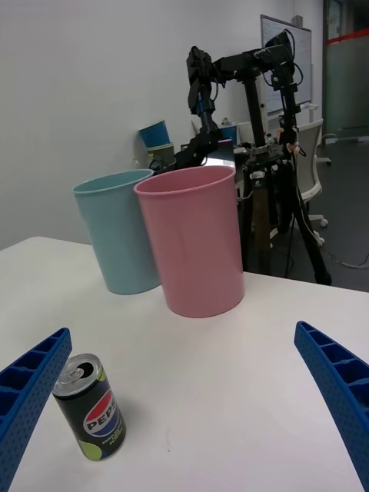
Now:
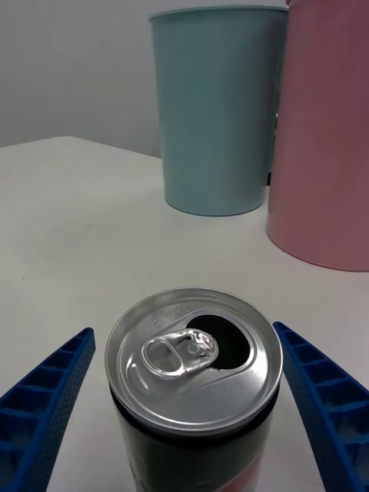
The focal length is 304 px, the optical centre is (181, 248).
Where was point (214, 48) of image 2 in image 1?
[109, 207]
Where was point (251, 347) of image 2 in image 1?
[92, 369]
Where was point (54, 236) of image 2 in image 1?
[34, 326]
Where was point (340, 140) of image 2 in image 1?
[173, 256]
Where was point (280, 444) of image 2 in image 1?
[142, 413]
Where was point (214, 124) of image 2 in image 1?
[121, 243]
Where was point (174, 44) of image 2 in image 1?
[88, 206]
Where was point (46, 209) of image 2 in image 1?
[26, 307]
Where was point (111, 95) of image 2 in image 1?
[71, 184]
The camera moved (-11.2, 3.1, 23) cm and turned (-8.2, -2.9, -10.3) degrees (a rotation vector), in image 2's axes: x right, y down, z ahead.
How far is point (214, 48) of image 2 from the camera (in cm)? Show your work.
Match in image 1: (109, 207)
Lens distortion: too large to triangulate
Depth: about 29.7 cm
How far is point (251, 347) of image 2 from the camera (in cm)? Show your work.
Match in image 1: (92, 369)
Lens distortion: small
Corrected for the turn = (92, 369) rotated by (8.2, 2.9, 10.3) degrees = (96, 305)
Disparity in x = 96 - 251 = -155 px
Pixels from centre = 96 - 181 = -85 px
Depth = (focal length * move right - pixels from centre * move ahead) / disparity = (304 * (-11.2) - (-85) * 23) / (-155) = (-3404.8 - (-1955)) / (-155) = -1449.8 / (-155) = 9.4 cm
